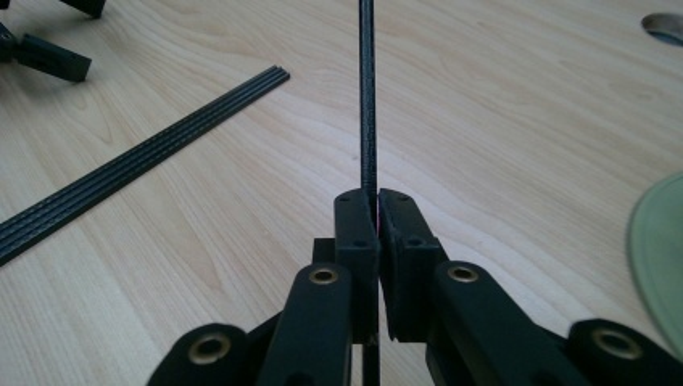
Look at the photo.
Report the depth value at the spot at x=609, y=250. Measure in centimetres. approximately 18.8 cm
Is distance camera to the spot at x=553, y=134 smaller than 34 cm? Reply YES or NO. YES
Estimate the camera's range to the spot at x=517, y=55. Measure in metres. approximately 0.278 m
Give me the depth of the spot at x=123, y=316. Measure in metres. approximately 0.178 m
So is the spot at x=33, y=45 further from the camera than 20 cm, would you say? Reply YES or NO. YES
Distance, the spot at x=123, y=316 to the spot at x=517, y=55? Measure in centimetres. approximately 32.3 cm
